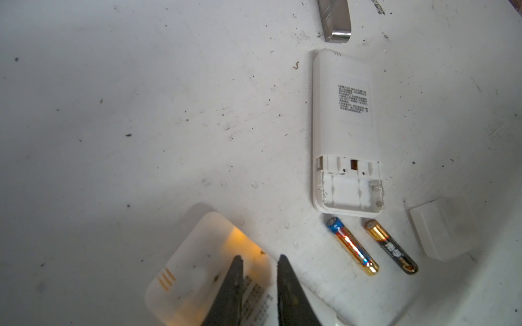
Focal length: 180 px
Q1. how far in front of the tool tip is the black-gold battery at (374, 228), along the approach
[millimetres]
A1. 34

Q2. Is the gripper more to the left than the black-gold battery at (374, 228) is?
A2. Yes

